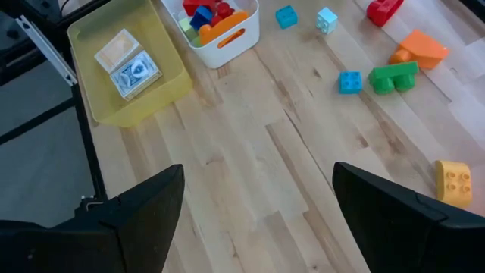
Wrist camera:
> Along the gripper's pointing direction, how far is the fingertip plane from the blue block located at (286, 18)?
That'd be 41.6 cm.
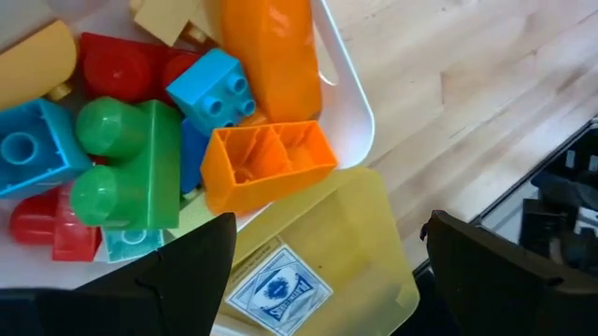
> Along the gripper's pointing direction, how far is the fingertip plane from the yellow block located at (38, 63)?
That'd be 4.0 cm.
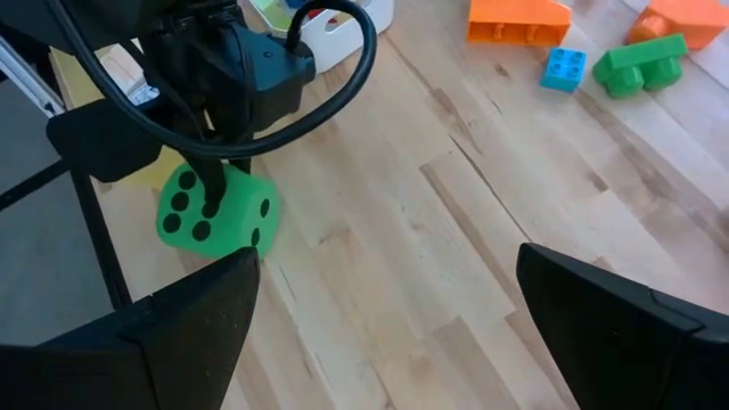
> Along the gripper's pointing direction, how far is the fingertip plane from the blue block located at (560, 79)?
That'd be 27.0 cm.
